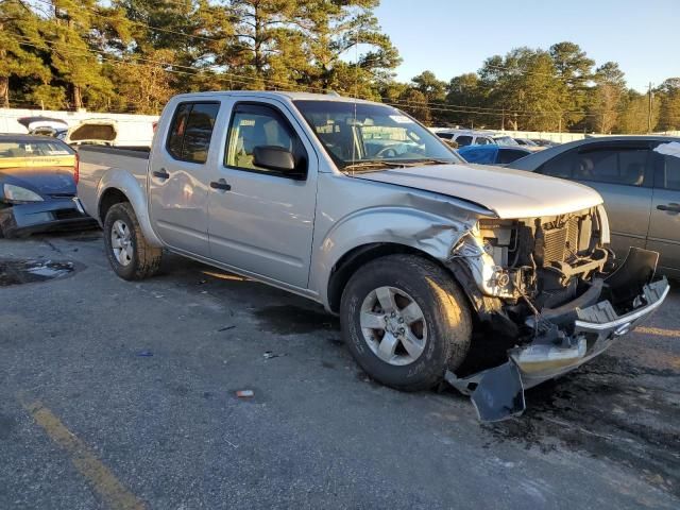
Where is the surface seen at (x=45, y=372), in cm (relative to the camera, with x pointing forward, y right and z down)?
(387, -200, 80)

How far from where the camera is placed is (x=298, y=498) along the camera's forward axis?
8.64 feet

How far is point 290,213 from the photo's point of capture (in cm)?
416

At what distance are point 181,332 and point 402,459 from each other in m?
2.40

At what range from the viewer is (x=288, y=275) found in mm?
4305

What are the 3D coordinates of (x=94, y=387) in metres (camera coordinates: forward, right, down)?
(3.67, -1.58, 0.85)

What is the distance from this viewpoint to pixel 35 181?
834 centimetres

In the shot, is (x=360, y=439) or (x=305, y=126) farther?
(x=305, y=126)

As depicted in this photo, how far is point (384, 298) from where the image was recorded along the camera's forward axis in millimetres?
3594

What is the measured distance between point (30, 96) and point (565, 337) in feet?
167

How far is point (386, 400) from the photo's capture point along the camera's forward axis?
3.54 metres

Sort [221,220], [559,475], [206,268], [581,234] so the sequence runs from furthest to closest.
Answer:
[206,268] → [221,220] → [581,234] → [559,475]

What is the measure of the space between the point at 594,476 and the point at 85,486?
2.46 meters

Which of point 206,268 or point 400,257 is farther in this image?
point 206,268

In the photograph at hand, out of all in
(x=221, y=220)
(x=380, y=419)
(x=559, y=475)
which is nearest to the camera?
(x=559, y=475)

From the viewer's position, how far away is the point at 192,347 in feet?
14.2

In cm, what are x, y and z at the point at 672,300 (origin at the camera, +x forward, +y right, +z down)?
(581, 338, 46)

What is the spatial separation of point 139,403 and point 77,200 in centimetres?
429

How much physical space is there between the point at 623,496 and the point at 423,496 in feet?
3.08

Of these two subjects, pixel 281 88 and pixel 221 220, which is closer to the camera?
pixel 221 220

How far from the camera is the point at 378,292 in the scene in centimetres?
361

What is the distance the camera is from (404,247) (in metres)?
3.59

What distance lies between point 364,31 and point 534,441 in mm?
51870
